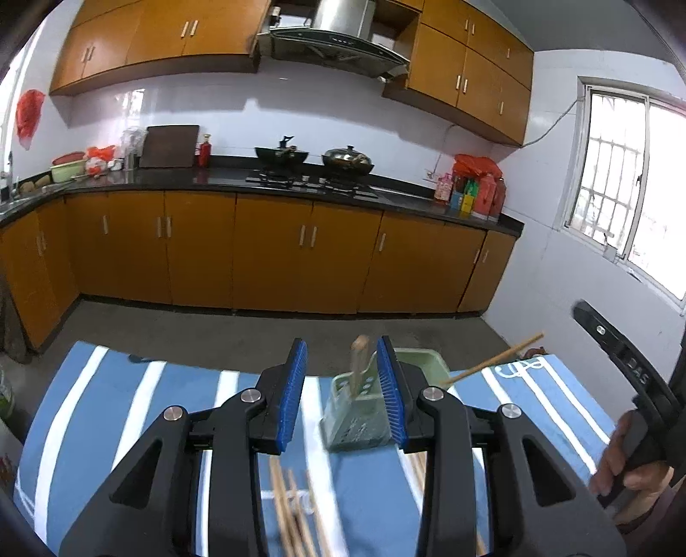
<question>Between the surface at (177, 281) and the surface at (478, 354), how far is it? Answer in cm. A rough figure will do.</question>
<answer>I'd say 192 centimeters.</answer>
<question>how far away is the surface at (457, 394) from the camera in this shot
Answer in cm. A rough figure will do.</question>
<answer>About 44 centimeters.</answer>
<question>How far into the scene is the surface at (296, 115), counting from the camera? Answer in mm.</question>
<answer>Looks like 1494 millimeters.</answer>
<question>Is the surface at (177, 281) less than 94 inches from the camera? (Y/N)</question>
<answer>Y</answer>
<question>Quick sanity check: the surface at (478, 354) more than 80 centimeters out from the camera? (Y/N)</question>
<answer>Y</answer>
